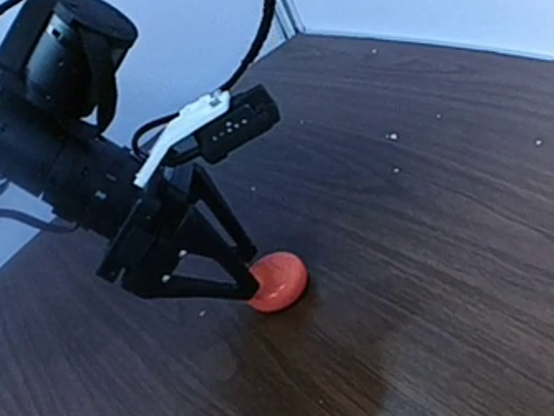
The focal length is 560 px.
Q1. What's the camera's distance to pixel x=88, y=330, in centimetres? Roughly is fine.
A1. 48 centimetres

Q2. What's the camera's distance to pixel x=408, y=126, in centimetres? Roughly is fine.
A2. 52 centimetres

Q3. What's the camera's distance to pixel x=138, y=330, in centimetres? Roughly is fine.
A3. 45 centimetres

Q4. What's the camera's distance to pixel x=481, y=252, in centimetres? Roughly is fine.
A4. 36 centimetres

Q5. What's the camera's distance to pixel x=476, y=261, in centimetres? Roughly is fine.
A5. 36 centimetres

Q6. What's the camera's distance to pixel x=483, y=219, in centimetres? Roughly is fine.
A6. 39 centimetres

